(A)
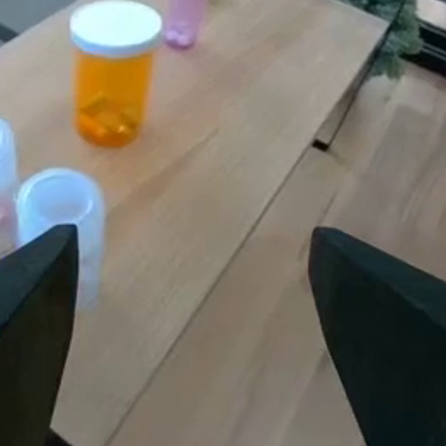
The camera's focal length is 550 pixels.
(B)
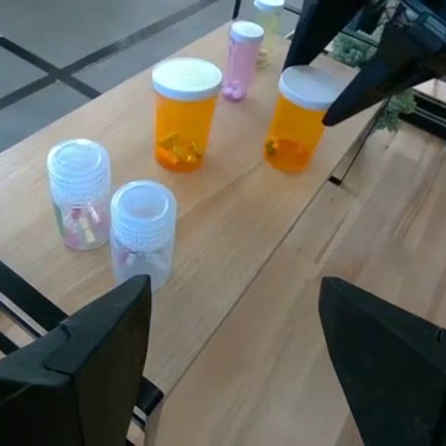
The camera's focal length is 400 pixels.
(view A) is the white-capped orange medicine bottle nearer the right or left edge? left
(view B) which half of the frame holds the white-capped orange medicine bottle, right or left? right
